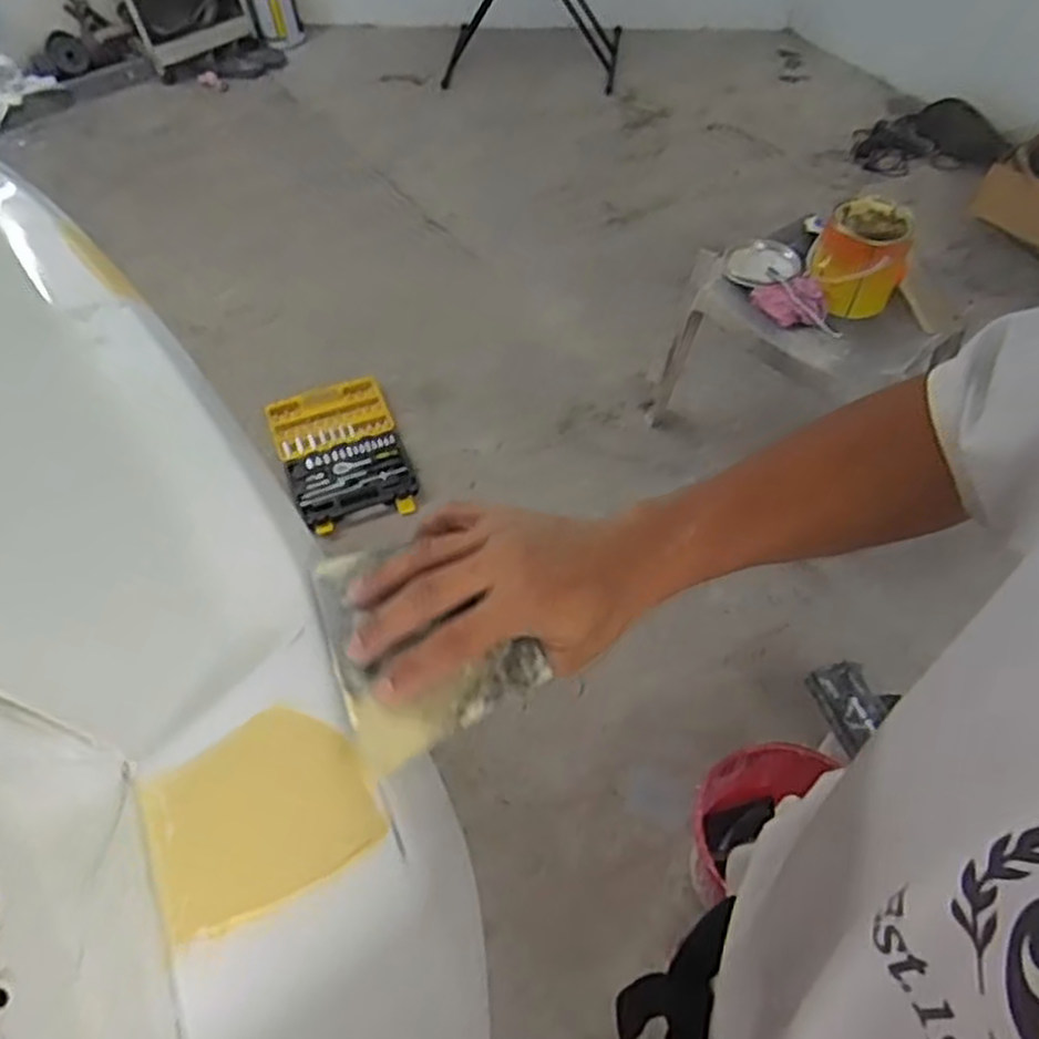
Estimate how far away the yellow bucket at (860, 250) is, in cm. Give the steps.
Opposite edges: (858, 196), (858, 320)
Actual size: about 22.7 cm
Size in pixels = 320 - 196 = 124 px
Focal length: about 860 px
Distance = focal length * actual size / size in pixels = 860 * 22.7 / 124 = 157.4 cm
